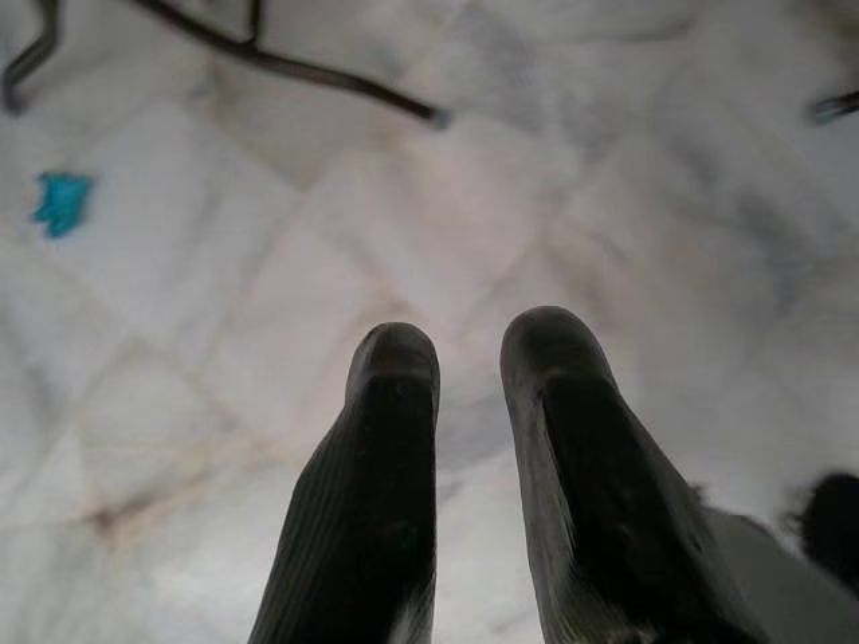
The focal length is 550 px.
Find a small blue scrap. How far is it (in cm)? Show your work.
Position in the image: (63, 191)
Edges: (57, 238), (66, 174)
Size in pixels = √((66 - 57)² + (238 - 174)²) = 65 px
Actual size ≈ 9.9 cm
Depth = focal length × actual size / size in pixels = 550 × 9.9 / 65 = 83.8 cm
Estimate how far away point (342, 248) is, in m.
0.733
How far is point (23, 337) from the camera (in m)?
0.831
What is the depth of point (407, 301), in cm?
70.4
